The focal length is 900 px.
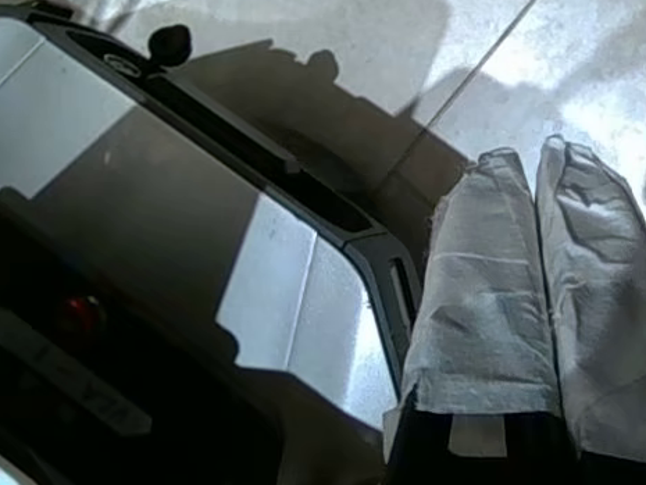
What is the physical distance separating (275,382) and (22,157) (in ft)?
0.59

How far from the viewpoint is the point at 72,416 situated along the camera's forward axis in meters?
0.52

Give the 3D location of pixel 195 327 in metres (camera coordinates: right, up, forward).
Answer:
(-0.062, -0.043, 0.477)

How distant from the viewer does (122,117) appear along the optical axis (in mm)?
475

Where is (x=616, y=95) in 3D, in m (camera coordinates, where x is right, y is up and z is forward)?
(0.210, 0.105, 0.611)

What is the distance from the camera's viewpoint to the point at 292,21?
2.301 feet

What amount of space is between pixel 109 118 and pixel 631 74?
0.35 m

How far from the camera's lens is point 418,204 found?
0.68 meters

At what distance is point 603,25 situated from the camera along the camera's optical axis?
1.997 ft

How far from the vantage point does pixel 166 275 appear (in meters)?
0.48

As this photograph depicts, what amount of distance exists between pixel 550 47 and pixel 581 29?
0.03 m

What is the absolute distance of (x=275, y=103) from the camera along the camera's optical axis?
0.71m

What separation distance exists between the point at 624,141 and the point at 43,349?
15.72 inches

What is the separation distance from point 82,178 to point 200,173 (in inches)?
2.67

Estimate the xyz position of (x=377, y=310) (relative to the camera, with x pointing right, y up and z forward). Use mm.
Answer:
(29, -33, 436)

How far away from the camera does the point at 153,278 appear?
0.48 m

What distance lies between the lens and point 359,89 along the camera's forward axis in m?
0.69

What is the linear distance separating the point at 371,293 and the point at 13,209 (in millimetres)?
205
